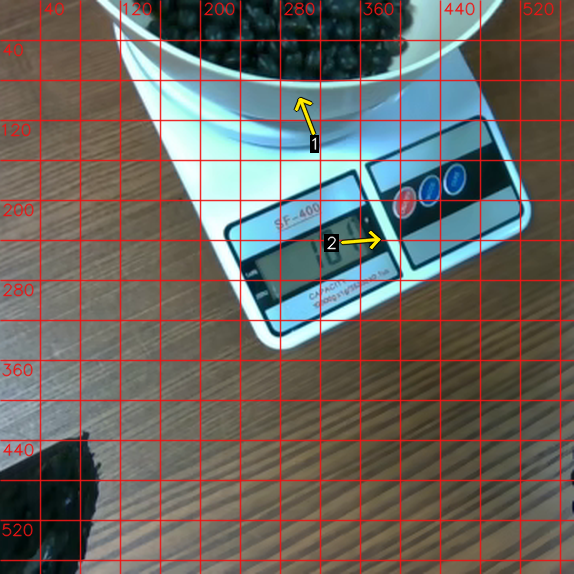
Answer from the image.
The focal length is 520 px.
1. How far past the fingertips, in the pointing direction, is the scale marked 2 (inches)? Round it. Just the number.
6
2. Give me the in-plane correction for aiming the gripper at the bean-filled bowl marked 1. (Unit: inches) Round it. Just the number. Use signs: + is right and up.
(-1, 2)
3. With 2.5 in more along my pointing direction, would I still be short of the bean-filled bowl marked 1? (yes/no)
Yes.
